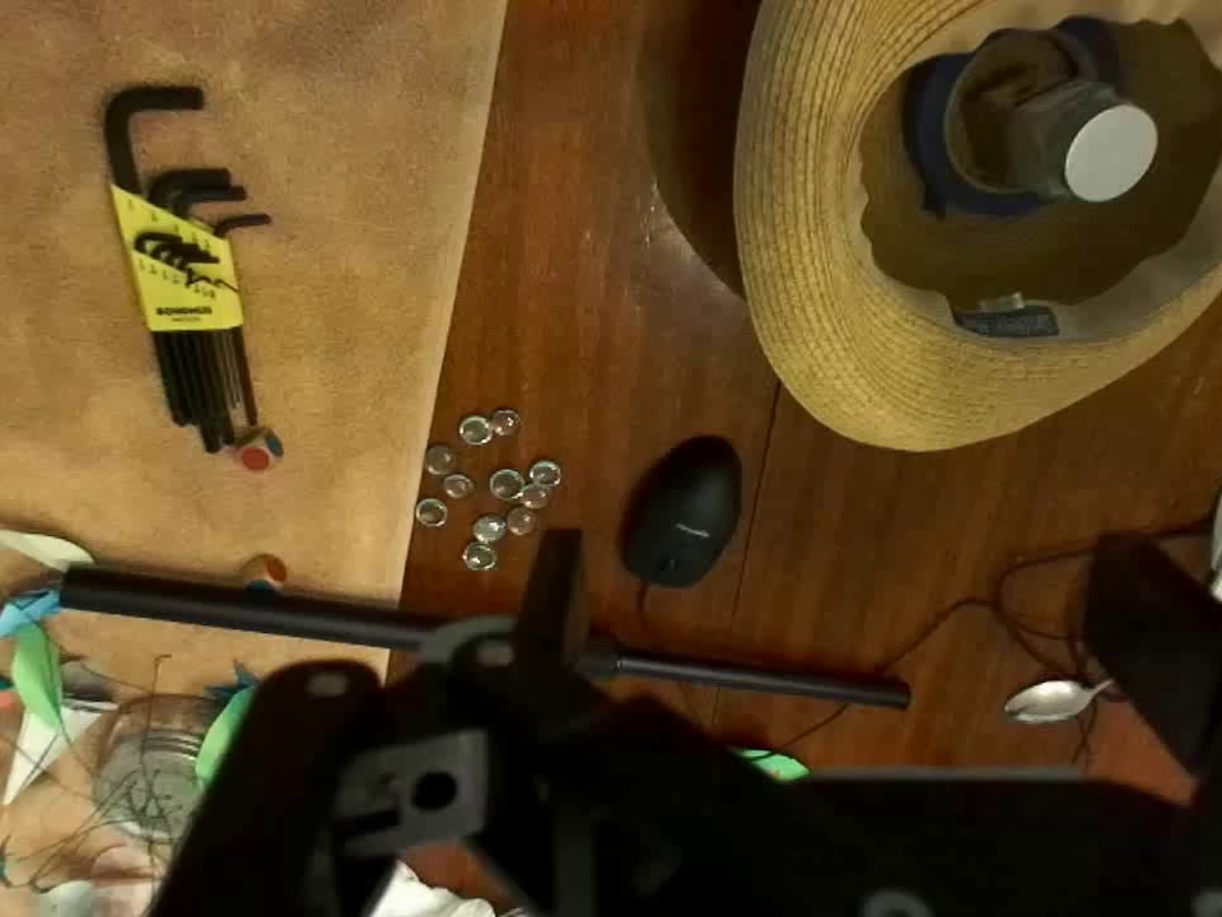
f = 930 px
Prompt: If the picture were reflected across its vertical centre line, is the white lid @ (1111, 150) then to the right or left of the black mouse?
Response: left

Prompt: If someone named the wrong side of the white lid for the black mouse from the camera's view, which side would the error say: right or left?
Response: right

